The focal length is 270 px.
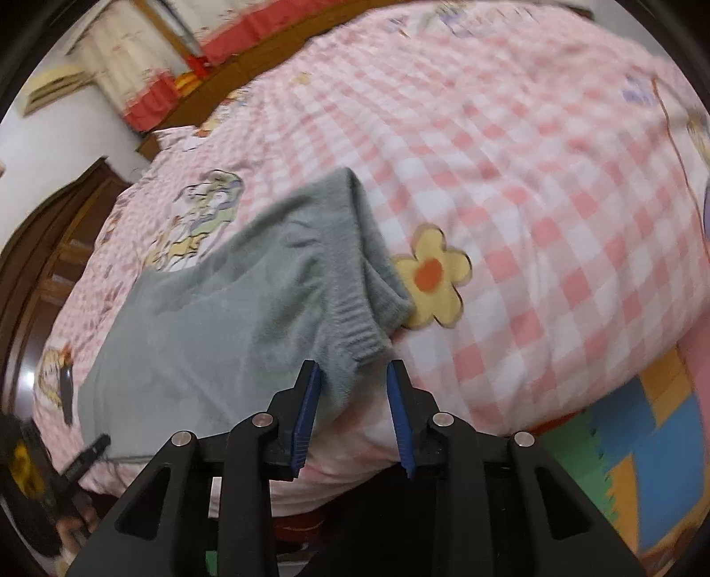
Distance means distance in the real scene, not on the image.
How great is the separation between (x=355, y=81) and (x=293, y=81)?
245mm

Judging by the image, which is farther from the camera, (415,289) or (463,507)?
(415,289)

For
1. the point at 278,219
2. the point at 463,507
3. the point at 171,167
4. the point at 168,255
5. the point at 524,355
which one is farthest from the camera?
the point at 171,167

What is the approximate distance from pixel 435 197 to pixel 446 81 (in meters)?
0.222

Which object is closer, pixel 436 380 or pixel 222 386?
pixel 436 380

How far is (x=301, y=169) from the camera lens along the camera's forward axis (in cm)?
25.6

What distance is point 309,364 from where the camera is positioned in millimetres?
112

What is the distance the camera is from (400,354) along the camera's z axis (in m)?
0.135

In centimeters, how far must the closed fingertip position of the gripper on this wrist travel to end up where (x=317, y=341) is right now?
2.6

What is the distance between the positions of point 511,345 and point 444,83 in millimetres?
293

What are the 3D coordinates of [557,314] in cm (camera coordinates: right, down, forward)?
(10.3, 0.9, 11.2)

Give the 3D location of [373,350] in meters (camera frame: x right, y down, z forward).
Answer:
(0.008, 0.023, 0.119)

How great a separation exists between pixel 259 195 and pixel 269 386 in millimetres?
225

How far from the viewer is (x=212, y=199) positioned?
338mm

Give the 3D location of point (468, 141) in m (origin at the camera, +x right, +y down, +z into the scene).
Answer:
(0.083, -0.116, 0.166)

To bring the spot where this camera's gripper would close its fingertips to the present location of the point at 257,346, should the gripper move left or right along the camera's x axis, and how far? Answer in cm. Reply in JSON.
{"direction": "left", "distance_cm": 6.0}

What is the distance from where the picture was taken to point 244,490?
0.048 meters

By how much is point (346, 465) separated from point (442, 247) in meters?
0.134

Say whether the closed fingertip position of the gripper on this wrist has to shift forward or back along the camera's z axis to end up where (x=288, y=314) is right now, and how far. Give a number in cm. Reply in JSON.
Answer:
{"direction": "forward", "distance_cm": 2.2}

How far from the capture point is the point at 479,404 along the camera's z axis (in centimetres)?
12.4

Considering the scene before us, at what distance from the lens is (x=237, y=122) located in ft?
1.546

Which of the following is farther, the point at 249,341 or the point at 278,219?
the point at 278,219

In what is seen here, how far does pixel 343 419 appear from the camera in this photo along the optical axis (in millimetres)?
137

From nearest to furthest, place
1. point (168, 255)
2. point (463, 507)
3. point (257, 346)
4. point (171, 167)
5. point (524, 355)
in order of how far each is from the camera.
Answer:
point (463, 507) → point (524, 355) → point (257, 346) → point (168, 255) → point (171, 167)

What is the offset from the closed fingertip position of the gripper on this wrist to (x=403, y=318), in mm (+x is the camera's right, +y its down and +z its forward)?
(23, -27, 4)

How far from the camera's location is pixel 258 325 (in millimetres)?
158

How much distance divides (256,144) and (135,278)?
0.368m
